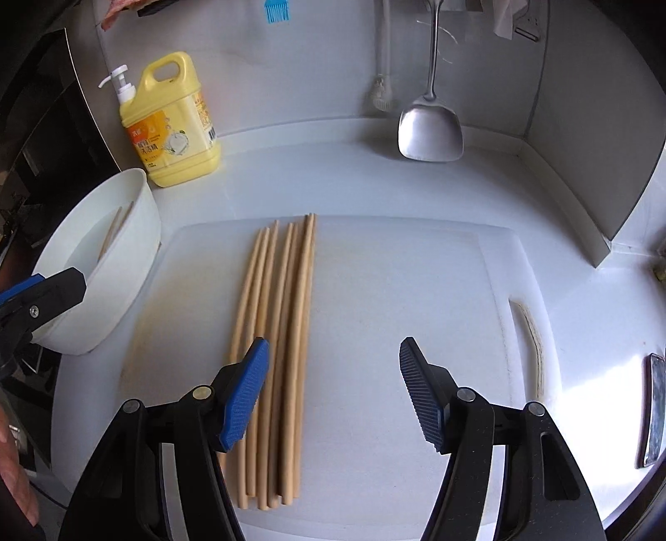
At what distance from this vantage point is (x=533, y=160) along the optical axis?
1.013 ft

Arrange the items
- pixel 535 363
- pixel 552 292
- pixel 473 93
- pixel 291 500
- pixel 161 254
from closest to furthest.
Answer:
pixel 291 500
pixel 535 363
pixel 552 292
pixel 161 254
pixel 473 93

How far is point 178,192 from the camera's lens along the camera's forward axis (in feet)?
1.108

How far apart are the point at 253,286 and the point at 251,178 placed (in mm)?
202

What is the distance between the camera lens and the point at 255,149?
38.2 cm

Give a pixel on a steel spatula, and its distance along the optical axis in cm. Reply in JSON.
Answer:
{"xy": [431, 129], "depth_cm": 28.2}

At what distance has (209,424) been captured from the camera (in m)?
0.065

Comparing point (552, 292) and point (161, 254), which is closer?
point (552, 292)

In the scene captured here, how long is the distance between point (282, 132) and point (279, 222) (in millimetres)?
216

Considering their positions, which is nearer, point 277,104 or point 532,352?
point 532,352

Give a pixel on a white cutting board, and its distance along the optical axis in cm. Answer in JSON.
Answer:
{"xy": [416, 271], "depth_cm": 20.8}

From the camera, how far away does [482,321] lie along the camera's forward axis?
0.586 feet

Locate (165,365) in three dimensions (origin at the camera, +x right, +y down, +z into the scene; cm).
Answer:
(-14.4, 6.9, 17.5)

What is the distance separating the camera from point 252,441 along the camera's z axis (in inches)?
5.52

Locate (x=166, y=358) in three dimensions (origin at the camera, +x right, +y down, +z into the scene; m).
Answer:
(-0.144, 0.064, 0.179)

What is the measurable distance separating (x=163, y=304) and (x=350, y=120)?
1.191 feet

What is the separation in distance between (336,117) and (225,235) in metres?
0.263

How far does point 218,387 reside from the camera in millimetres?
79

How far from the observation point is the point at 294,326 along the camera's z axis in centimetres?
18.0
